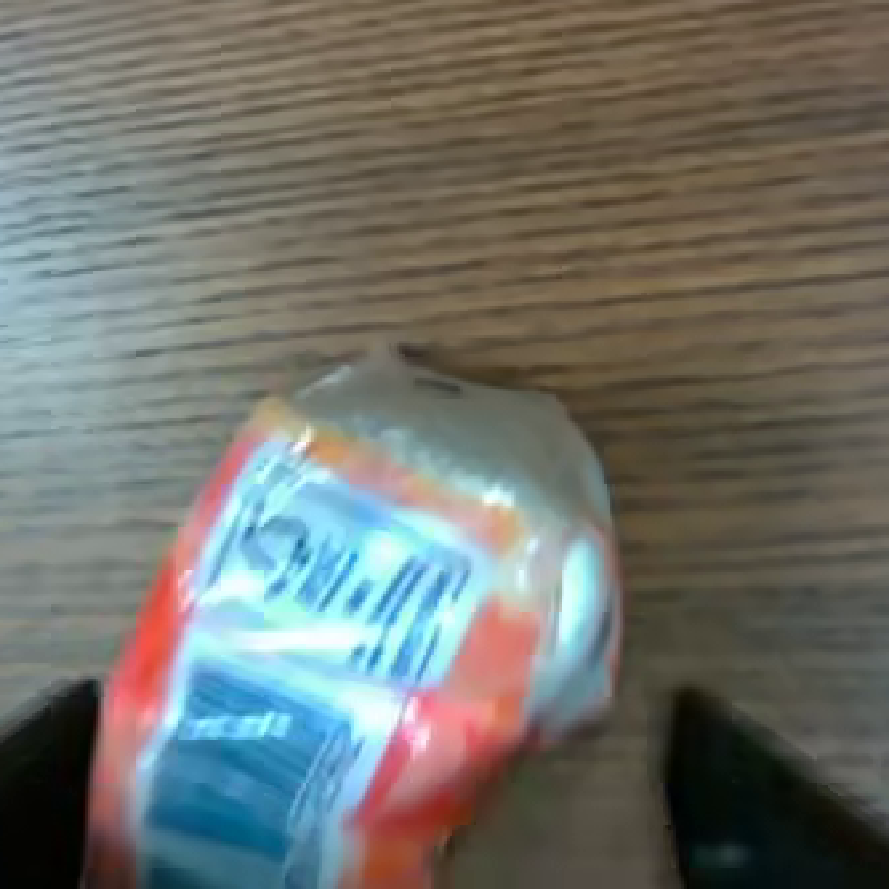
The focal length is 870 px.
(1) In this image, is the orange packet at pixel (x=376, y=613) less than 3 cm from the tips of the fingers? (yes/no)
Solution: no
